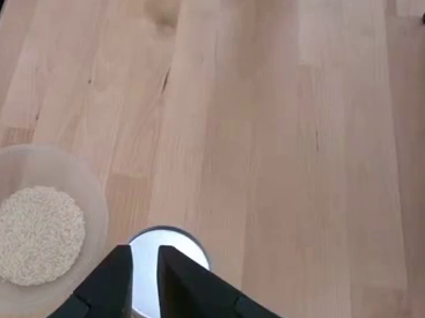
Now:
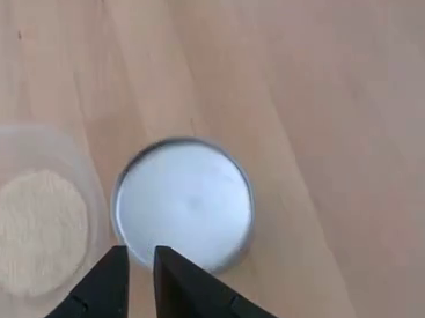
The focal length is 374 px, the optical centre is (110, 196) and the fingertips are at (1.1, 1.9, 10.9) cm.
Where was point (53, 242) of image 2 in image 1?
[48, 249]
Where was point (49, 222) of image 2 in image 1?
[51, 233]
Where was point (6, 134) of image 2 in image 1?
[46, 152]
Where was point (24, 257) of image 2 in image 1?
[20, 249]
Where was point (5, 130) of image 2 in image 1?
[47, 148]
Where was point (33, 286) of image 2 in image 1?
[16, 275]
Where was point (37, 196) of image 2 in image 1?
[50, 209]
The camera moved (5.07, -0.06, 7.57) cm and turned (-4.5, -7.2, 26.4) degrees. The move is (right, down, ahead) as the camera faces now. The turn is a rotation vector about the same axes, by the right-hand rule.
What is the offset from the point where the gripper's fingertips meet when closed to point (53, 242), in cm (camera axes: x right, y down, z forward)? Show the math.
Match in image 1: (48, 249)
Lens distortion: small
With the camera's turn undone = (48, 249) rotated by (4.5, 7.2, -26.4) degrees = (117, 231)
Parallax in x = 117 - 53 = 64 px
Pixels from centre = 117 - 110 = 7 px
Depth = (focal length * move right - pixels from centre * move ahead) / parallax = (374 * 5.07 - 7 * 7.57) / 64 = (1896.18 - 52.99) / 64 = 1843.19 / 64 = 28.8 cm
Right of the camera = (x - centre x) * depth / focal length = (53 - 110) * 28.8 / 374 = -4.4 cm
Down from the camera = (y - centre y) * depth / focal length = (242 - 196) * 28.8 / 374 = 3.5 cm
Offset = (right, down, depth) - fingertips = (-4.4, 3.5, 28.8) - (1.1, 1.9, 10.9) = (-5.5, 1.6, 17.9) cm
Would closing now pinch that exact spot? no
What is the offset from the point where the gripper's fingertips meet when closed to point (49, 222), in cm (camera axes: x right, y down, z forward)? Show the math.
Match in image 1: (51, 233)
Lens distortion: small
With the camera's turn undone = (51, 233) rotated by (4.5, 7.2, -26.4) degrees = (113, 216)
Parallax in x = 113 - 49 = 64 px
Pixels from centre = 113 - 110 = 3 px
Depth = (focal length * move right - pixels from centre * move ahead) / parallax = (374 * 5.07 - 3 * 7.57) / 64 = (1896.18 - 22.71) / 64 = 1873.47 / 64 = 29.3 cm
Right of the camera = (x - centre x) * depth / focal length = (49 - 110) * 29.3 / 374 = -4.8 cm
Down from the camera = (y - centre y) * depth / focal length = (222 - 196) * 29.3 / 374 = 2.0 cm
Offset = (right, down, depth) - fingertips = (-4.8, 2.0, 29.3) - (1.1, 1.9, 10.9) = (-5.9, 0.1, 18.4) cm
Would closing now pinch that exact spot? no
